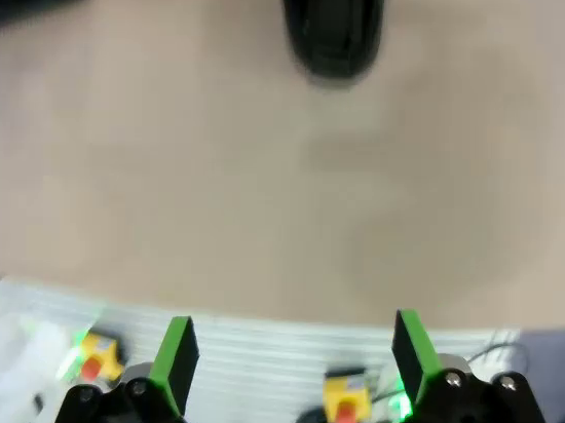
> So how far away from us is the surface at (285, 37) in this picture?
About 0.307 m.
> Estimate the camera's range to the surface at (228, 156).
Close to 0.358 m.
> Estimate the distance between the camera and the surface at (67, 241).
0.436 m or so.
> Distance from the surface at (67, 241) to the surface at (337, 279)?
Straight line: 0.347 m.
> Is the distance from the camera to the surface at (337, 279) greater than the distance to the surface at (279, 327)?
no
> The surface at (427, 388) is how far from the camera?
The camera is 0.100 m from the surface at (427, 388).
> Could you check if the surface at (45, 398) is closer to the camera than 0.99 m?
yes
> dist the surface at (285, 37) to the surface at (45, 398)?
Best guess: 0.783 m.
